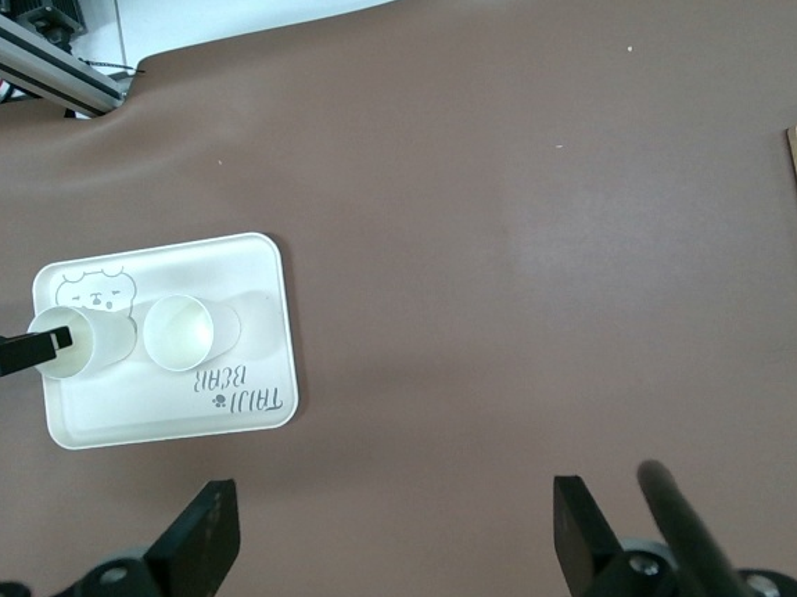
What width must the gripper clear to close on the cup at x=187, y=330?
About 96 mm across.
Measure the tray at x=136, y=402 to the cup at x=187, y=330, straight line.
Straight line: 121 mm.
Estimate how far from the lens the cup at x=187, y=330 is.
Looks like 588 mm.
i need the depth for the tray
Estimated at 623 mm.
